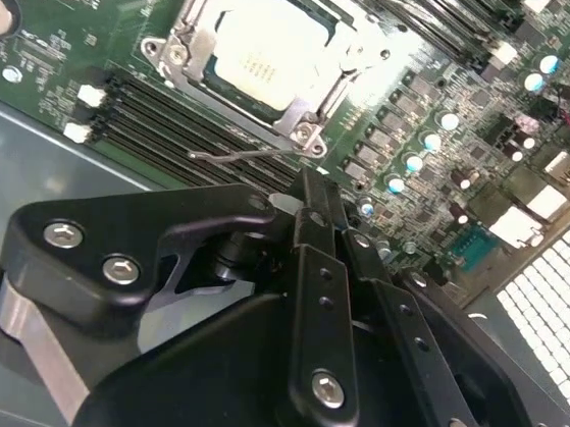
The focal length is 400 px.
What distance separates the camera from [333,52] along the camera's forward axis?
18.4 cm

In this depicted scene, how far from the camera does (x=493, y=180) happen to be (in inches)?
8.82

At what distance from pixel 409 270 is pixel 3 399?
0.283m

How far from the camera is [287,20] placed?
0.177 m

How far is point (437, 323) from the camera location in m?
0.104

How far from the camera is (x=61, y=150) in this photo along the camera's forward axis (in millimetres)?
205

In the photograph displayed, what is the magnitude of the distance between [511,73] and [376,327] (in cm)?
16.8

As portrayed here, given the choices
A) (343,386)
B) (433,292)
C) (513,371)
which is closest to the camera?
(343,386)

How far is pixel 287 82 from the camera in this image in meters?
0.190

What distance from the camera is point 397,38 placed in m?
0.188

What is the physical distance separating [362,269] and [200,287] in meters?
0.043

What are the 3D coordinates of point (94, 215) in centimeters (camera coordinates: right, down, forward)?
(-3.7, 0.0, 7.9)

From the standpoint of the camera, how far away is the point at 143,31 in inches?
7.35

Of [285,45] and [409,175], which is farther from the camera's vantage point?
[409,175]

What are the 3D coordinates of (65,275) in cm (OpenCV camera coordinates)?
(-3.5, 1.0, 6.5)

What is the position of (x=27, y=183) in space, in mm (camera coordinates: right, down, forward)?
(-136, -16, 211)

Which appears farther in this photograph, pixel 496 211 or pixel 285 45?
pixel 496 211

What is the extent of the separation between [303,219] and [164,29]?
127 millimetres

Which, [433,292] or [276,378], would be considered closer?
[276,378]

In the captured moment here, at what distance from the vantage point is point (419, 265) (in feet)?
0.831

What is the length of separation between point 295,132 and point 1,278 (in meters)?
0.155

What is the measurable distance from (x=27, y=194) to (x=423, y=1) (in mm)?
220

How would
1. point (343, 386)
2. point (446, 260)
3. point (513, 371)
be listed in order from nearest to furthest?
point (343, 386), point (513, 371), point (446, 260)
